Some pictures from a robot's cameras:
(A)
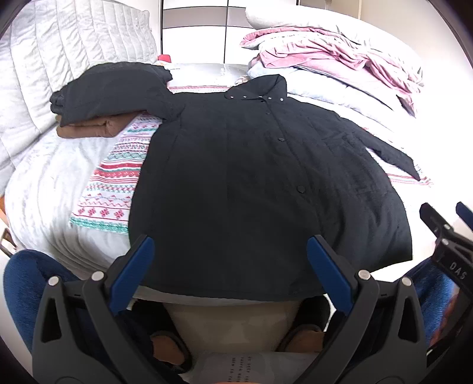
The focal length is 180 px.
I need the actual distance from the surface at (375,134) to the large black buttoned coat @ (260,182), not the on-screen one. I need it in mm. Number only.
656
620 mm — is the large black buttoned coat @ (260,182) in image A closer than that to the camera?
Yes
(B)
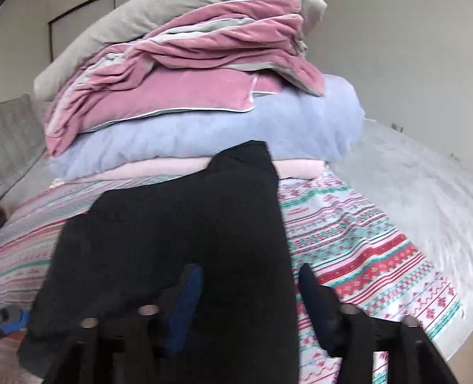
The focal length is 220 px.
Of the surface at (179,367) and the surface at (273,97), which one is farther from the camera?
surface at (273,97)
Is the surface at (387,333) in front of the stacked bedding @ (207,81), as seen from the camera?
Yes
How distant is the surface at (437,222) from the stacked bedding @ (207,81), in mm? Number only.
518
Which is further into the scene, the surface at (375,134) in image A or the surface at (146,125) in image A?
surface at (375,134) in image A
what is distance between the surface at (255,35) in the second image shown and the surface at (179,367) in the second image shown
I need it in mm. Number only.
427
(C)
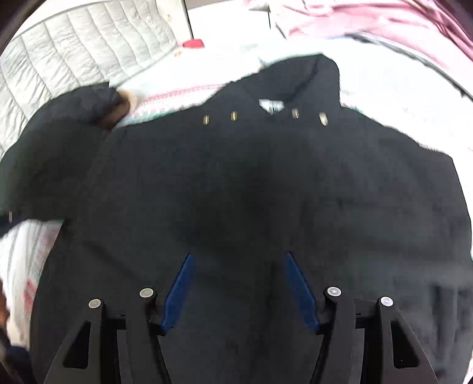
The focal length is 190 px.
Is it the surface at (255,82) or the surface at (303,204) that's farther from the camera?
surface at (255,82)
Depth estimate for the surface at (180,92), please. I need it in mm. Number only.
480
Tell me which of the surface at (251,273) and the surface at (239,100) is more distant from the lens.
surface at (239,100)
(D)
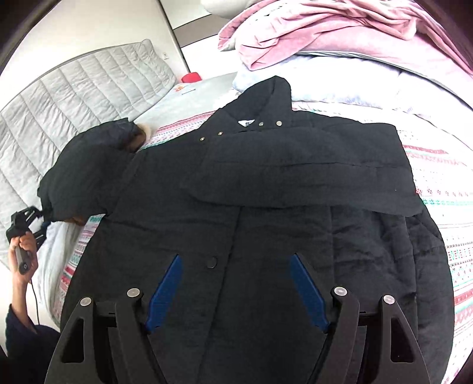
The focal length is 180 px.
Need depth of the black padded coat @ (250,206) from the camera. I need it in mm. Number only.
242
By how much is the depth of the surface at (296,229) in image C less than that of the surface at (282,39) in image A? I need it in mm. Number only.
393
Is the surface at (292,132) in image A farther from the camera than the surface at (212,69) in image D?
No
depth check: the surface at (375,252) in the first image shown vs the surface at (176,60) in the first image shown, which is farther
surface at (176,60) in the first image shown
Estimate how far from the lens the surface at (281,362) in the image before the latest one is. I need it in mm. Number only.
97
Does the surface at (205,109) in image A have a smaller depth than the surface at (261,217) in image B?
No
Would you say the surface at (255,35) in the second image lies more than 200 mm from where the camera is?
Yes
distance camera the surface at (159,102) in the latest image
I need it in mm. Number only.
1064
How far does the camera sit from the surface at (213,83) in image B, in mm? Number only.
343
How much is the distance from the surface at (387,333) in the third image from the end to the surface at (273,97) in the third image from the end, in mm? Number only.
375
